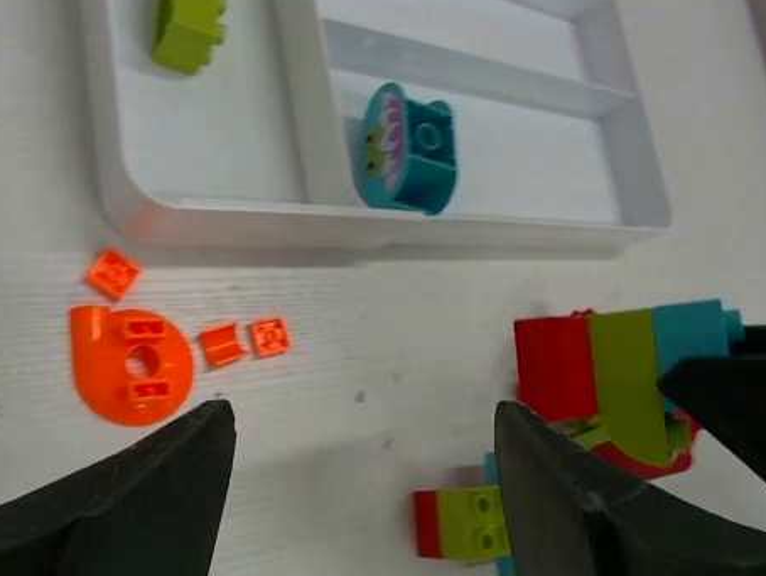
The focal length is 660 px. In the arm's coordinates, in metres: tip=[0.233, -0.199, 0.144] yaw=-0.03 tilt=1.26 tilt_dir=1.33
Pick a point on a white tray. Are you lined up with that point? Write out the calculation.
White tray: at (223, 156)
Going straight down, the gripper lands at: (188, 474)
Offset right in the picture: about 0.001 m
Offset up in the picture: about 0.143 m
Picture right, in the arm's axes = (cos(yaw), sin(yaw)) = (cos(-0.03), sin(-0.03)) = (1.000, -0.030)
Picture up, in the arm's axes = (-sin(yaw), cos(yaw)) = (0.030, 1.000)
Move = offset right * picture right + offset up * picture up = 0.001 * (1.000, -0.030) + 0.143 * (0.030, 1.000) = (0.005, 0.143) m
New position = tip + move = (0.233, -0.199) + (0.005, 0.143) = (0.238, -0.056) m
Distance to move = sqrt(0.005^2 + 0.143^2) = 0.143 m
Lined up (within 0.02 m)? 0.143 >= 0.02, so no
